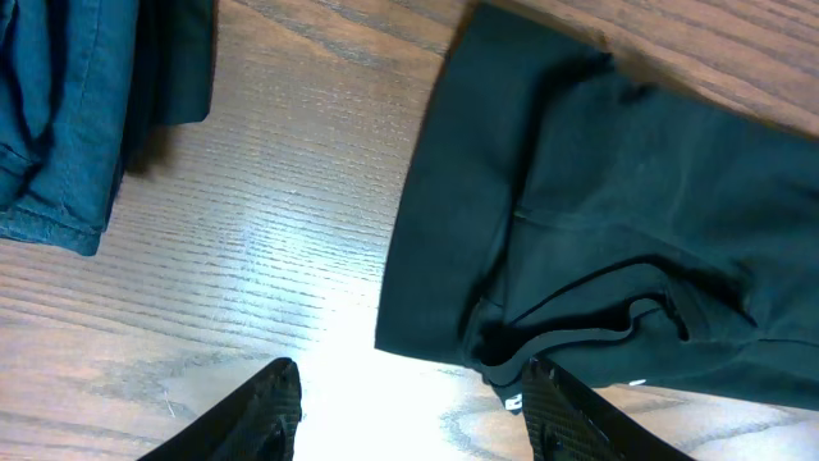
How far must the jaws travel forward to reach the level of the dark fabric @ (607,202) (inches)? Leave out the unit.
6.3
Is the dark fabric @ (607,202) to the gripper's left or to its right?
right
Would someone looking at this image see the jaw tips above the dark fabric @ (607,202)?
no
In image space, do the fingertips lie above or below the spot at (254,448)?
above
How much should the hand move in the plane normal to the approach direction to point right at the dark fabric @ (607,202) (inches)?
right: 4.6, then down: 0.8
